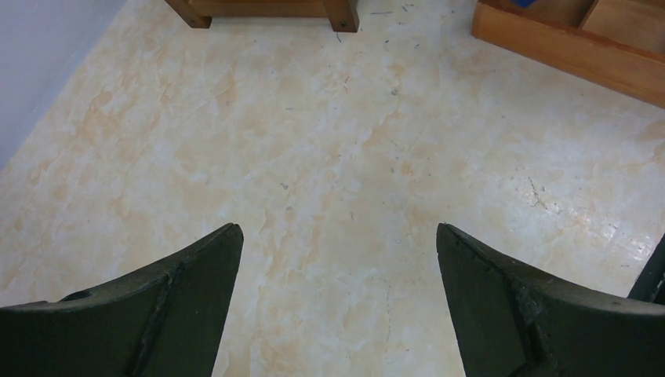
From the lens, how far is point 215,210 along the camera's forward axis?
1.252ft

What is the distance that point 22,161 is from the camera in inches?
18.76

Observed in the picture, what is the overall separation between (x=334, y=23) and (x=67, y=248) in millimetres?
429

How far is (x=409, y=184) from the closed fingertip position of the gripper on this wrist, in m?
0.200

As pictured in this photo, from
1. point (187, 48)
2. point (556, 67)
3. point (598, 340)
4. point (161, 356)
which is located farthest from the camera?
point (187, 48)

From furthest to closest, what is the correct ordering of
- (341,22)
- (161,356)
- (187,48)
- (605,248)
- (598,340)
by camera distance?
(187,48) > (341,22) > (605,248) > (161,356) > (598,340)

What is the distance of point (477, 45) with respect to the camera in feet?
1.148

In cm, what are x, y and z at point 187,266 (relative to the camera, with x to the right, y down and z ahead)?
(-4.3, 2.2, 9.7)

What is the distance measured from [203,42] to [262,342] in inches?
14.81

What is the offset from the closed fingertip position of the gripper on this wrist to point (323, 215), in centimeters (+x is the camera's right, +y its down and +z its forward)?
(-1.5, 0.8, 20.0)

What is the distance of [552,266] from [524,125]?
131mm

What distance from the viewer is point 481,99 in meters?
0.336

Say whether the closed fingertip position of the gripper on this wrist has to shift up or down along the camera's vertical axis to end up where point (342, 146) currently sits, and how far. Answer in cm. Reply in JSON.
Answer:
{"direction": "up", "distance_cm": 6.4}

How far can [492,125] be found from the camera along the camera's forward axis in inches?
12.92

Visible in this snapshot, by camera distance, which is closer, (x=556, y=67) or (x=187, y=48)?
(x=556, y=67)

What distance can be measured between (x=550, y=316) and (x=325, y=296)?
279mm

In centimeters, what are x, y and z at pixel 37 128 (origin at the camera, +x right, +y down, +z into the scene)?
(-43.5, -8.7, 48.4)

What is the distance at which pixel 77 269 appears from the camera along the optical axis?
1.347 feet

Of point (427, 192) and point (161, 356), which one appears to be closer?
point (161, 356)

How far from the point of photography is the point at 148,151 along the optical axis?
1.393ft

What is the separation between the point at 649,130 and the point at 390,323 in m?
0.284

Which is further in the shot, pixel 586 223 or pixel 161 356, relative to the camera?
pixel 586 223

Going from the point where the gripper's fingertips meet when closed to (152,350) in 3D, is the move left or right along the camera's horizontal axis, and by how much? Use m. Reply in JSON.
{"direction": "left", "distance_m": 0.044}

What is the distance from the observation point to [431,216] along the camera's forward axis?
1.060 feet

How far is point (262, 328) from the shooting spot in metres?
0.338

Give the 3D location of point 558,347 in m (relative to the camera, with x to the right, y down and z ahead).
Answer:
(0.043, 0.031, 0.065)

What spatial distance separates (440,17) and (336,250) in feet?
0.899
